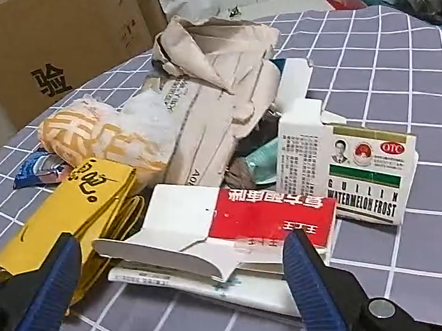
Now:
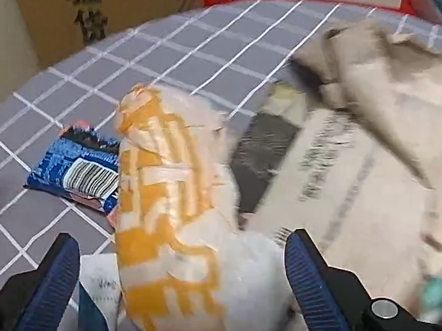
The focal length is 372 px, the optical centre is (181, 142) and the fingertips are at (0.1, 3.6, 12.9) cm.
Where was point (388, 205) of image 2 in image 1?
[210, 113]
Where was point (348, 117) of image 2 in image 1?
[184, 78]
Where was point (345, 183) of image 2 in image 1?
[183, 112]
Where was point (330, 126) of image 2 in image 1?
[174, 87]
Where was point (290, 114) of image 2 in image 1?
[153, 90]
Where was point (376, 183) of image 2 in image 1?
[201, 104]
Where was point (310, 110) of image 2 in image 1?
[163, 84]
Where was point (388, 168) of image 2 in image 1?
[208, 94]
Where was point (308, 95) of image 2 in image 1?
[162, 77]
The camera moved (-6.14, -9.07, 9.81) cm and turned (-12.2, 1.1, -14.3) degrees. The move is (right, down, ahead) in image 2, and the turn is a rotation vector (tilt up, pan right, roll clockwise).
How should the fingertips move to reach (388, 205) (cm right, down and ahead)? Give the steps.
In image 1: (210, 113)
Lens distortion: too large to triangulate
Estimated depth: about 13.4 cm
Right of the camera: about 8.5 cm
Down from the camera: about 2.6 cm
From the fingertips = (right, down, depth) - fingertips = (8.5, 2.6, 13.4) - (0.1, 3.6, 12.9) = (8.4, -1.0, 0.5) cm
Between the fingers? no
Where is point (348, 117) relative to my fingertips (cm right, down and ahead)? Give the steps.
In image 1: (184, 78)
Lens distortion: too large to triangulate
Estimated depth: about 15.9 cm
Right of the camera: about 7.7 cm
Down from the camera: about -1.1 cm
From the fingertips = (right, down, depth) - fingertips = (7.7, -1.1, 15.9) - (0.1, 3.6, 12.9) = (7.6, -4.7, 3.0) cm
Between the fingers? no
